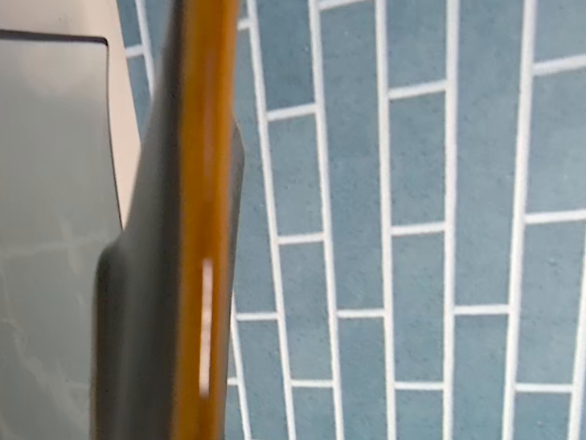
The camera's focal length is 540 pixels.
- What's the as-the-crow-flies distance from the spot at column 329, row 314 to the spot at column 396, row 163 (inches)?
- Around 4.8 in.
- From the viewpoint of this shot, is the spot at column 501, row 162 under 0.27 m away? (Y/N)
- N.
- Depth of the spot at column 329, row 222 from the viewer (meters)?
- Around 0.453 m.
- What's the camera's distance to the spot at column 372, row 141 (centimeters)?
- Around 43.6 cm.
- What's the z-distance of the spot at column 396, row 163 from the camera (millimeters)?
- Around 440 mm.
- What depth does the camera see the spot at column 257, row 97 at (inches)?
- Around 17.0 in.
